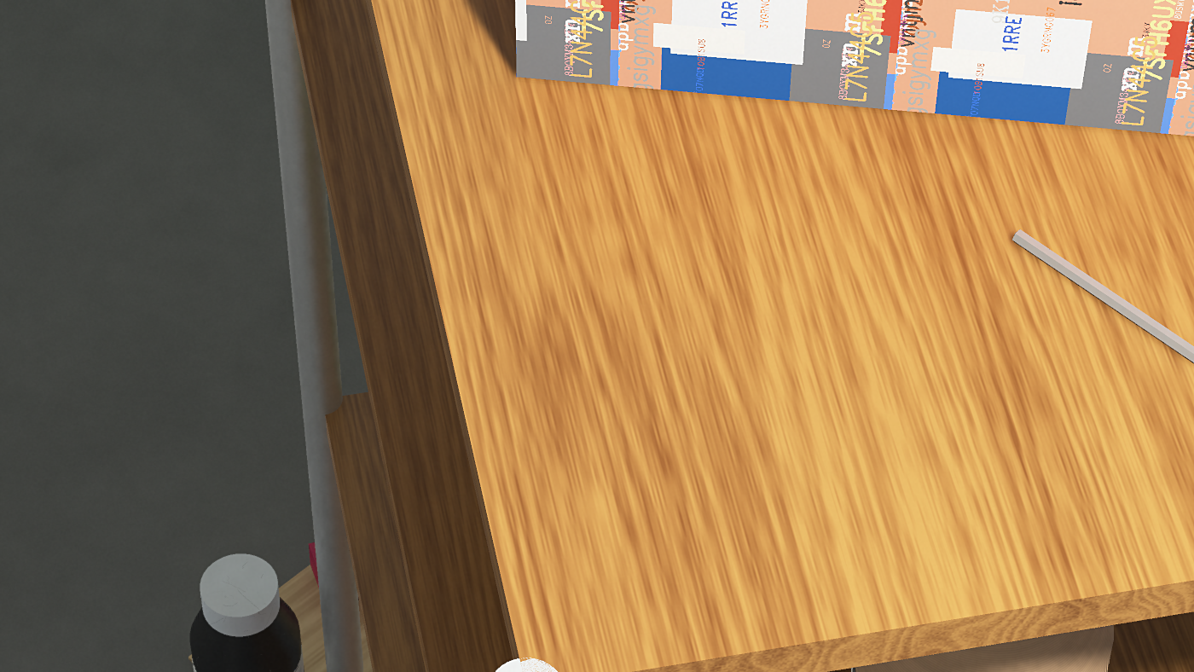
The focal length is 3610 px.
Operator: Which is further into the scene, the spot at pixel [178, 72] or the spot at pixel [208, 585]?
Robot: spot at pixel [178, 72]
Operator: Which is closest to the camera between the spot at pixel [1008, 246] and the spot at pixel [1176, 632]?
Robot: spot at pixel [1008, 246]
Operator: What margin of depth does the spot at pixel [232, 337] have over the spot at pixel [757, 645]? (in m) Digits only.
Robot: 0.896
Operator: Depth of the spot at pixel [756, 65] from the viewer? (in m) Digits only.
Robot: 0.802
